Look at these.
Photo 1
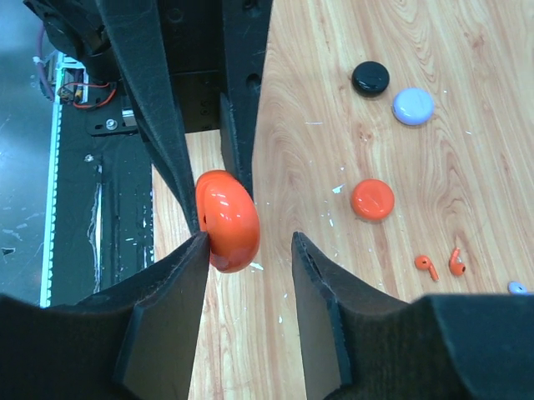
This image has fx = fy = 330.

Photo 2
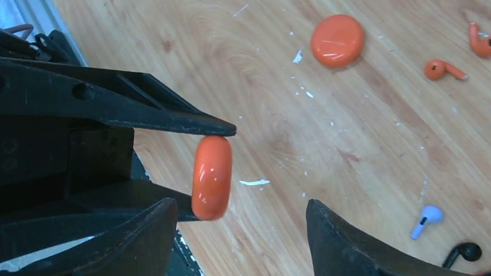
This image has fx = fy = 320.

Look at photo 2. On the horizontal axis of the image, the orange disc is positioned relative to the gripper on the right.
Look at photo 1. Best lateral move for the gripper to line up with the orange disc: right.
